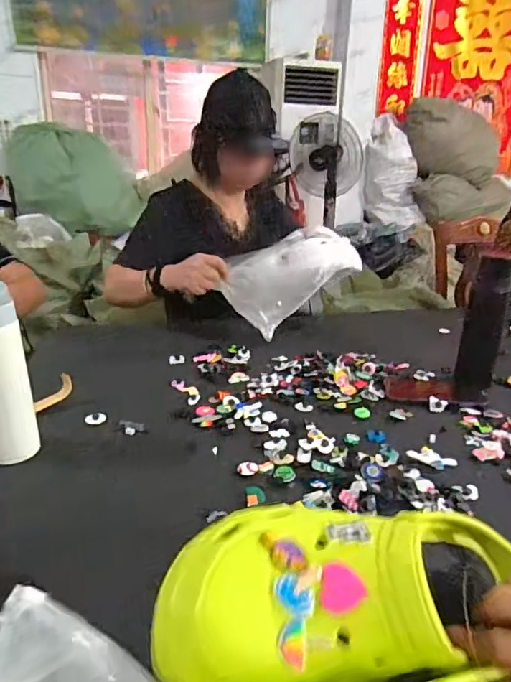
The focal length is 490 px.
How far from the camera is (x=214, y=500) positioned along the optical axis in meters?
0.58

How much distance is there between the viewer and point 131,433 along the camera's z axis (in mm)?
699

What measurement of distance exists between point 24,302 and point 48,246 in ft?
3.09

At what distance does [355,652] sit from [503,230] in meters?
1.31

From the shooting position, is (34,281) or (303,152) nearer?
(34,281)

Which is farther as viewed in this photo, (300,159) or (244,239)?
(300,159)

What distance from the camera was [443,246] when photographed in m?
1.74

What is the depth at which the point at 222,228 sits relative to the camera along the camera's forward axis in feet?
3.99

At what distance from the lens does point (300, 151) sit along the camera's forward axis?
274.8 cm

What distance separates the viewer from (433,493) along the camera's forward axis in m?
0.59

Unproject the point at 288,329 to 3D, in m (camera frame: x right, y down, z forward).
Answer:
(0.080, -0.027, 1.171)

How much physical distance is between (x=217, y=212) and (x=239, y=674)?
1066mm

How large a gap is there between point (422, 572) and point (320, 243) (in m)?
0.80

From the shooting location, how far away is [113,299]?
1.04m

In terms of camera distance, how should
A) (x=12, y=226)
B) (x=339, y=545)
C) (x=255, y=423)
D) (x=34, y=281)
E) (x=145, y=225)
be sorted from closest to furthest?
(x=339, y=545), (x=255, y=423), (x=145, y=225), (x=34, y=281), (x=12, y=226)

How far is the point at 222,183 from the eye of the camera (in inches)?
46.71

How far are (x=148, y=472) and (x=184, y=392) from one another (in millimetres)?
214

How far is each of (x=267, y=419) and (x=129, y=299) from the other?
44.4cm

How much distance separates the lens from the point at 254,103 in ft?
3.49

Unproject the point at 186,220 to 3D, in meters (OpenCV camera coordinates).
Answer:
(-0.168, -0.294, 1.192)

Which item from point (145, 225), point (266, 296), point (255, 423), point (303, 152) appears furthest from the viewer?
point (303, 152)

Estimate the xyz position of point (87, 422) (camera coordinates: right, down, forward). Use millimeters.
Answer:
(-247, 119, 719)

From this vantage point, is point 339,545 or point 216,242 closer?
point 339,545
